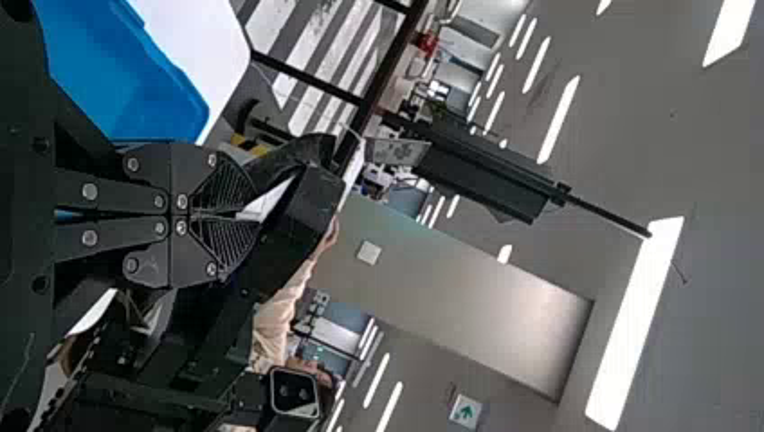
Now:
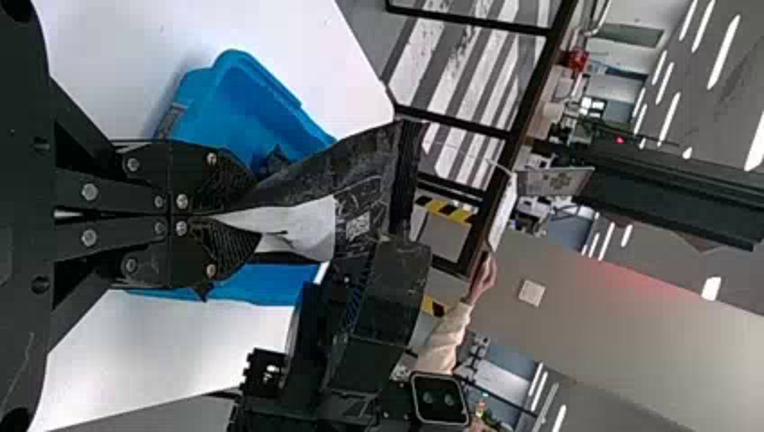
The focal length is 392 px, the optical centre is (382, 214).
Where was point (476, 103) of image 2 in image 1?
[336, 66]
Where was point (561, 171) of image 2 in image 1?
[404, 143]
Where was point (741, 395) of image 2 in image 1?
[511, 332]
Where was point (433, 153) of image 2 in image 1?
[287, 109]
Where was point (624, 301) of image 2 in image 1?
[442, 262]
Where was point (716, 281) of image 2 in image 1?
[508, 248]
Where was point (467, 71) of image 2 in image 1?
[330, 31]
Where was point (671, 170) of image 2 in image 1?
[486, 153]
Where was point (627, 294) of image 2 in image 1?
[446, 256]
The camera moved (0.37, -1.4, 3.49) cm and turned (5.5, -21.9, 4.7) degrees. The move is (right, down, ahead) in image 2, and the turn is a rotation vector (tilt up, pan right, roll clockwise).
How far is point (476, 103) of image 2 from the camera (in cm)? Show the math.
Same point in image 1: (336, 66)
Lens distortion: small
Without the rotation = (336, 66) rotated by (-5.5, 21.9, -4.7) degrees = (477, 103)
Parallax in x = 477 − 476 = 1 px, too small to triangulate
Depth ≈ 418.8 cm
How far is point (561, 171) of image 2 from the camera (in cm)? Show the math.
Same point in image 1: (404, 143)
Lens distortion: small
Without the rotation = (404, 143) rotated by (-5.5, 21.9, -4.7) degrees = (559, 168)
Parallax in y = 168 − 171 = -3 px, too small to triangulate
Depth ≈ 127.9 cm
